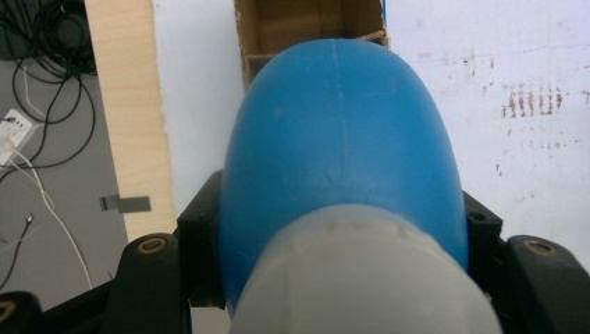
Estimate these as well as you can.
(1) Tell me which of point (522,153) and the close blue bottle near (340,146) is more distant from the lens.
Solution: Point (522,153).
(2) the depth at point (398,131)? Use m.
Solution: Around 0.074 metres.
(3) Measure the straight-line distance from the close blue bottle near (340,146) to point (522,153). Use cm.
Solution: Around 40.8 centimetres.
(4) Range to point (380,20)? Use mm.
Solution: Around 202 millimetres.
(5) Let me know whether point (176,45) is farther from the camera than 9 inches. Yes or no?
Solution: Yes.
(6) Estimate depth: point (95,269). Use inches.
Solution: Around 45.6 inches.
